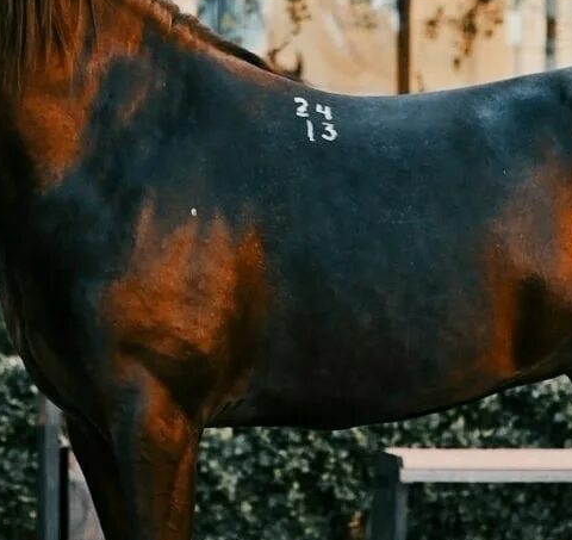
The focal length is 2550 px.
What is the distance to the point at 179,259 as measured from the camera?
19.9 feet

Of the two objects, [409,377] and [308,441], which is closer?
[409,377]

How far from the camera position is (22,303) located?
6.13 metres

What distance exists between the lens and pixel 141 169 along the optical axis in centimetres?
613

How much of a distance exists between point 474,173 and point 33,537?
6.83m

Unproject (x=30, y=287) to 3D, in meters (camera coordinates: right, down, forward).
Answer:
(-0.61, 0.04, 6.09)

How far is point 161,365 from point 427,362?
68cm

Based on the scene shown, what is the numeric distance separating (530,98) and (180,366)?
3.79 ft

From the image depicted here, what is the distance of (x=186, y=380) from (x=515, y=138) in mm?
1038

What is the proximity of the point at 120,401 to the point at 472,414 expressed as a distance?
6929 millimetres

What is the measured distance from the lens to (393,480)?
38.7 feet

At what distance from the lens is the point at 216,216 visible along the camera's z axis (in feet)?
20.1

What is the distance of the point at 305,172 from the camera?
621 cm

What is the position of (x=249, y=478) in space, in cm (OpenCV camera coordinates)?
(-18, 103, 1253)

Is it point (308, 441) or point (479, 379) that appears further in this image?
point (308, 441)

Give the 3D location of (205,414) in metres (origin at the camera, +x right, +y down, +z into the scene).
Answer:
(-0.19, 0.35, 6.13)

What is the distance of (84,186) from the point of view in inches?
240

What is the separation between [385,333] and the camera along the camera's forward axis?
20.3 feet

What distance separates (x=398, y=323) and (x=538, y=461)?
5934 mm

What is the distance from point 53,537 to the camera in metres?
11.4

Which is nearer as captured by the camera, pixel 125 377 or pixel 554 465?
pixel 125 377
